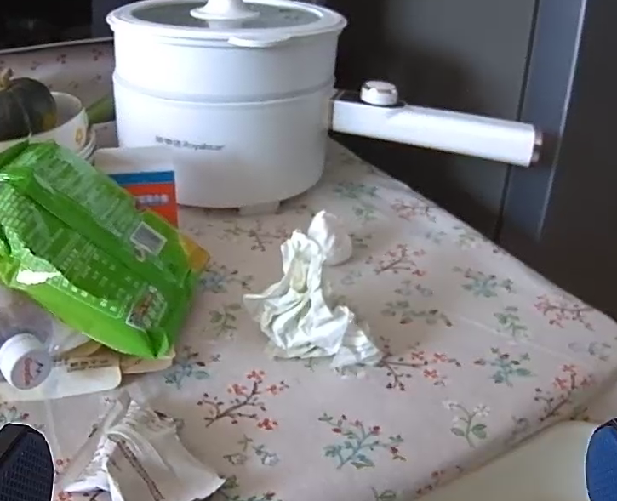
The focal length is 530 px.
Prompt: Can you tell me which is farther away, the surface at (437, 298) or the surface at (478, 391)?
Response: surface at (437, 298)

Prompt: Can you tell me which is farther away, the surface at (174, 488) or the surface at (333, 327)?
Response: surface at (333, 327)

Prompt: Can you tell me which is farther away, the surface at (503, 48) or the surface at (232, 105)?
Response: surface at (503, 48)

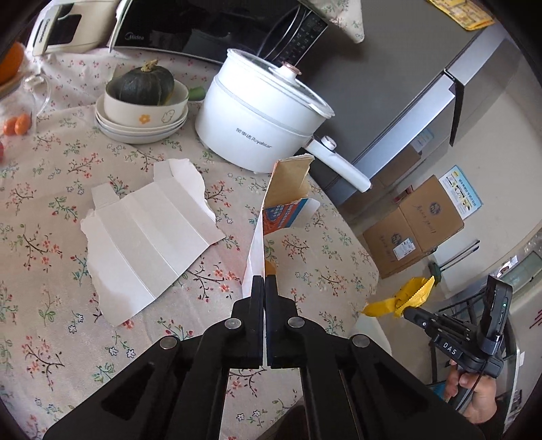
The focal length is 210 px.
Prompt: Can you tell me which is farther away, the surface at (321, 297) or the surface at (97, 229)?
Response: surface at (321, 297)

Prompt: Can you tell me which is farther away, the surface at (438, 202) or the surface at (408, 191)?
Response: surface at (408, 191)

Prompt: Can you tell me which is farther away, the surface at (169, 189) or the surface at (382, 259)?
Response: surface at (382, 259)

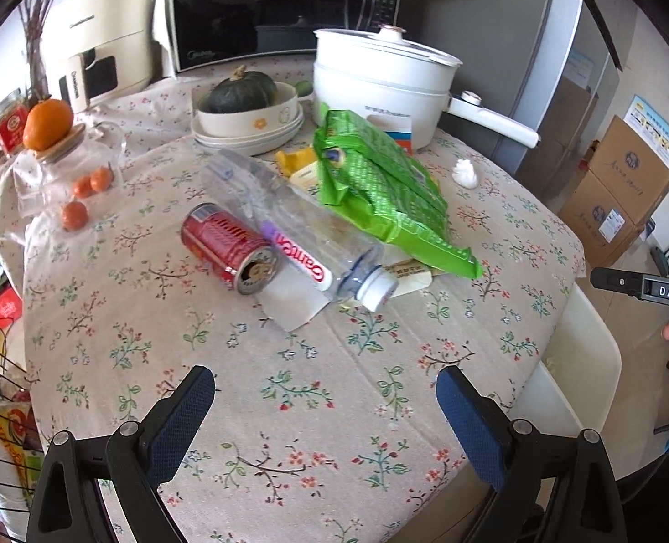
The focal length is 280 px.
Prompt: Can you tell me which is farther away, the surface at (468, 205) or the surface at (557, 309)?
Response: surface at (468, 205)

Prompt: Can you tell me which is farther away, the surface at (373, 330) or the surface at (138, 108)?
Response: surface at (138, 108)

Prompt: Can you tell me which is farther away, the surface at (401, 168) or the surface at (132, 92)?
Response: surface at (132, 92)

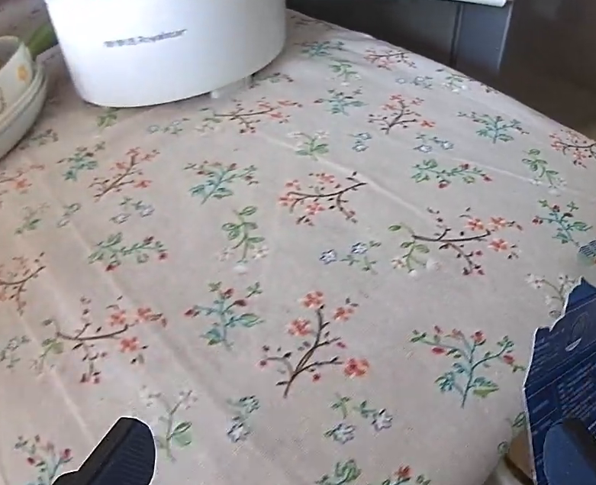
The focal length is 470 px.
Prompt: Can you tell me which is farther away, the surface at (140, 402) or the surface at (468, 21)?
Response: surface at (468, 21)

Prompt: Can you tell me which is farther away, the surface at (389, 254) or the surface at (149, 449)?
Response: surface at (389, 254)

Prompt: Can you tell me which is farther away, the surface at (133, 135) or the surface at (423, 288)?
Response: surface at (133, 135)

